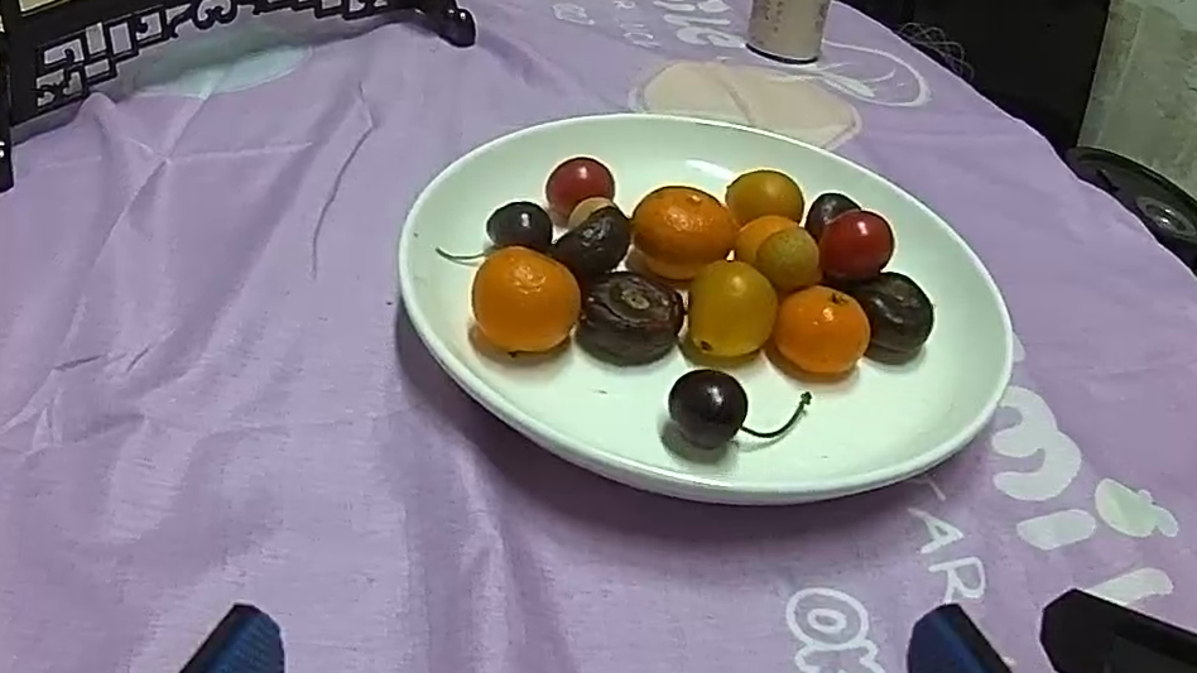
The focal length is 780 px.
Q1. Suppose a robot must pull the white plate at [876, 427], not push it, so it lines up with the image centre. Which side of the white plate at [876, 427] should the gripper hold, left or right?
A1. left

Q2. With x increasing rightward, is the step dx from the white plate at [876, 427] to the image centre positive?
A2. no

